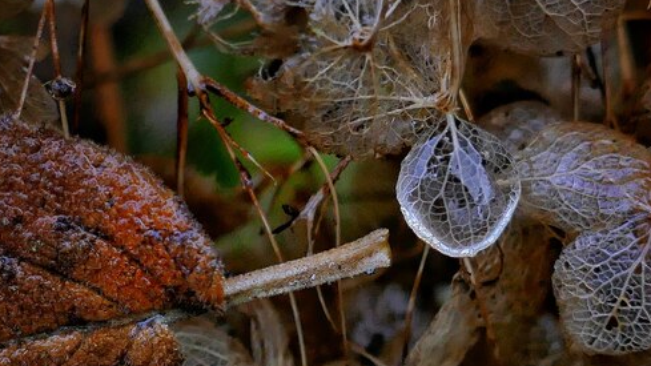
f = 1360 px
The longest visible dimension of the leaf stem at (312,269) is 0.7 inches.
